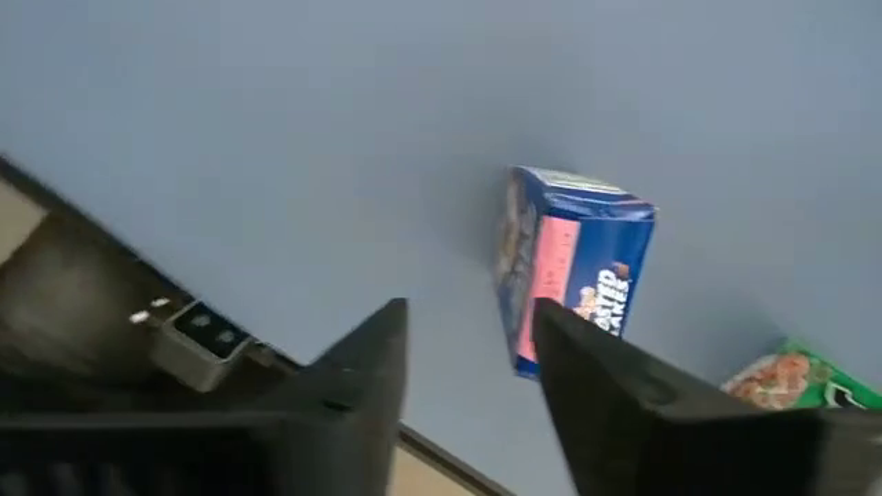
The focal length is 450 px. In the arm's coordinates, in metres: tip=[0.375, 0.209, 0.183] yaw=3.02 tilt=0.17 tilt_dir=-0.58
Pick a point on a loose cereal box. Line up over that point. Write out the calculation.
Loose cereal box: at (572, 269)
Going straight down, the gripper lands at: (500, 196)
Offset right in the picture ~ 0.029 m
Offset up in the picture ~ -0.004 m
Picture right, in the arm's axes = (cos(yaw), sin(yaw)) = (cos(3.02), sin(3.02)) = (-0.993, 0.121)
Picture up, in the arm's axes = (-sin(yaw), cos(yaw)) = (-0.121, -0.993)
Move = offset right * picture right + offset up * picture up = 0.029 * (-0.993, 0.121) + (-0.004) * (-0.121, -0.993) = (-0.028, 0.007) m
Target = tip + move = (0.375, 0.209) + (-0.028, 0.007) = (0.347, 0.216) m
Distance to move = sqrt((-0.028)**2 + 0.007**2) = 0.029 m
Lined up before moving (within 0.02 m)? 0.029 >= 0.02, so no
